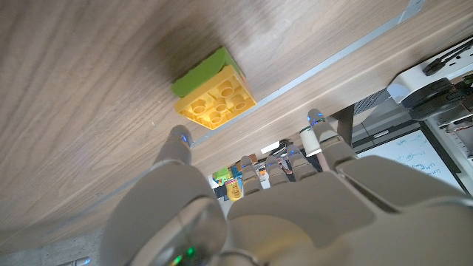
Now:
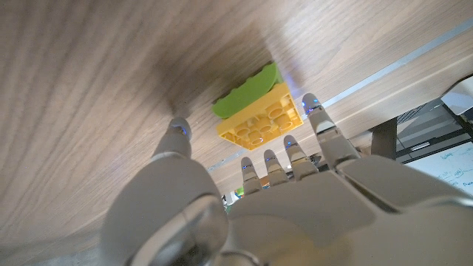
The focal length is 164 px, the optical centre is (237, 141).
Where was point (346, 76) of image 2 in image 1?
[296, 63]
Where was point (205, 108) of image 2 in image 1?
[166, 87]
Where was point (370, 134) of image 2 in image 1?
[336, 121]
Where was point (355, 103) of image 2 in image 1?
[311, 89]
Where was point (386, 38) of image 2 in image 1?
[324, 30]
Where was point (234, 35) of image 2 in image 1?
[182, 19]
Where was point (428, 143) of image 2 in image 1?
[387, 131]
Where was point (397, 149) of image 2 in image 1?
[363, 136]
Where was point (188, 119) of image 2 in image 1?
[149, 97]
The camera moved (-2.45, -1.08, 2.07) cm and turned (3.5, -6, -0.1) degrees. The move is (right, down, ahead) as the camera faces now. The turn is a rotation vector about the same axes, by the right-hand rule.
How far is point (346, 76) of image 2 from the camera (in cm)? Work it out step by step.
In image 1: (296, 63)
Lens distortion: small, but non-square pixels can throw off triangulation
Estimated depth ≈ 17.9 cm
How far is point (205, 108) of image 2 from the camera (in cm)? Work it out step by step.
In image 1: (166, 87)
Lens distortion: small, but non-square pixels can throw off triangulation
Estimated depth ≈ 15.5 cm
